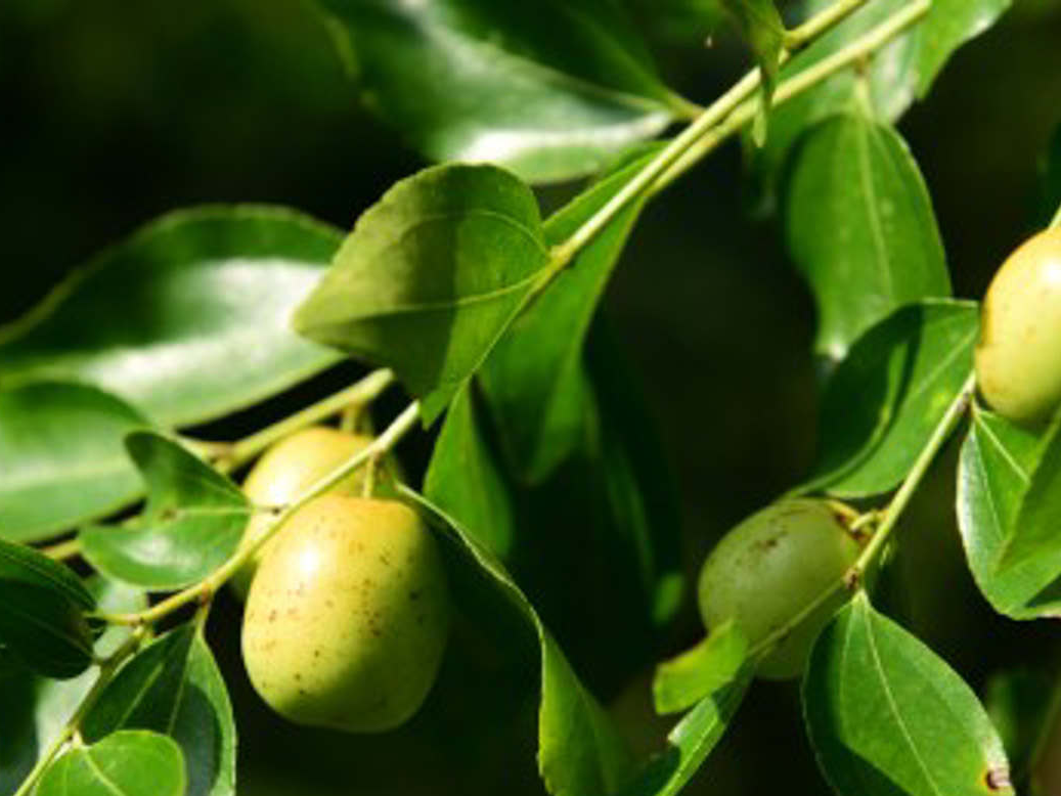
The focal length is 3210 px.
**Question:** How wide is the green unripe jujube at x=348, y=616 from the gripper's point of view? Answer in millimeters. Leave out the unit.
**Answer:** 28

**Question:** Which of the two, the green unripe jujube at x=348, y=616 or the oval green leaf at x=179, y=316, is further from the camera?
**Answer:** oval green leaf

